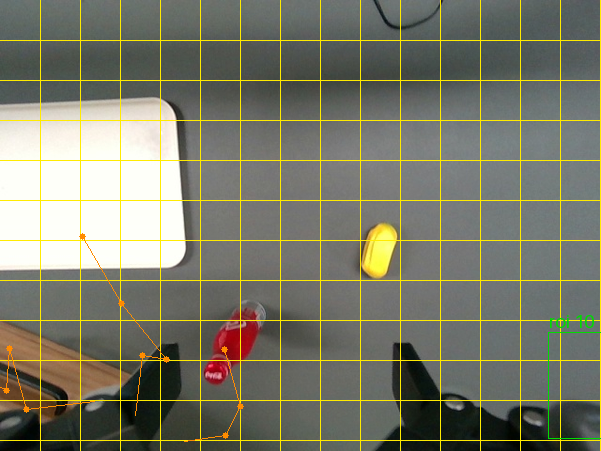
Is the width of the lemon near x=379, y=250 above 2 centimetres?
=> Yes
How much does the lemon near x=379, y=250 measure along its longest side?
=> 8.6 centimetres
